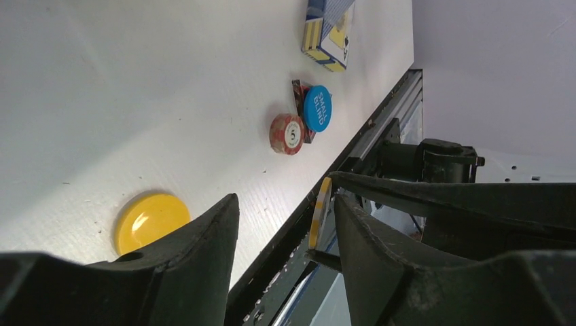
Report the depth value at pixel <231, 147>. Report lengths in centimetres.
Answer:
about 24.1 cm
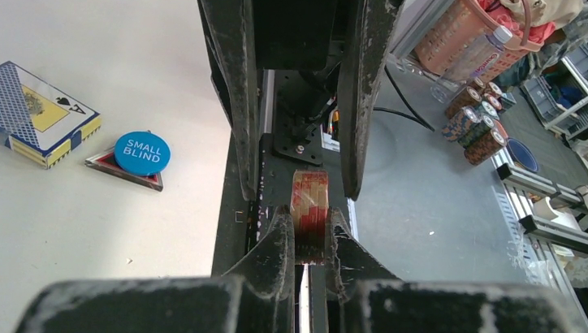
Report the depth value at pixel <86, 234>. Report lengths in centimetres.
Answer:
about 30.0 cm
